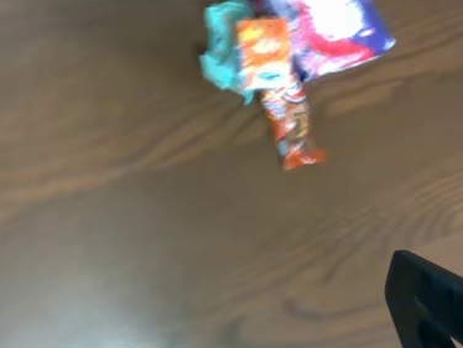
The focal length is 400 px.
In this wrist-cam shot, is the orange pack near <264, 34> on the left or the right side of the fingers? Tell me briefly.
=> Relative to my fingers, the orange pack near <264, 34> is on my right.
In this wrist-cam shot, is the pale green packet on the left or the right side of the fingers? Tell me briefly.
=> Relative to my fingers, the pale green packet is on my right.
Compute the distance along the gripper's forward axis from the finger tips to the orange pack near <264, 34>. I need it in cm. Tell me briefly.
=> The gripper's remaining advance to be level with the orange pack near <264, 34> is 37.1 centimeters.
